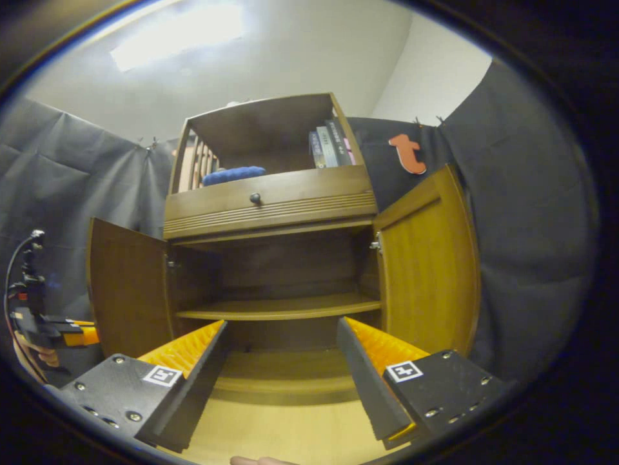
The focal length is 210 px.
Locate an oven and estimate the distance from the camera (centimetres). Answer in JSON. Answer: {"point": null, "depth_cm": null}
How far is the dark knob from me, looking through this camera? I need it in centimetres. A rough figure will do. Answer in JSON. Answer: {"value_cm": 47}
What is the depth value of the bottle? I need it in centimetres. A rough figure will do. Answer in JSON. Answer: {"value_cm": null}
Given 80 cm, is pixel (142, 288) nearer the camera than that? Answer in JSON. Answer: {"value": true}
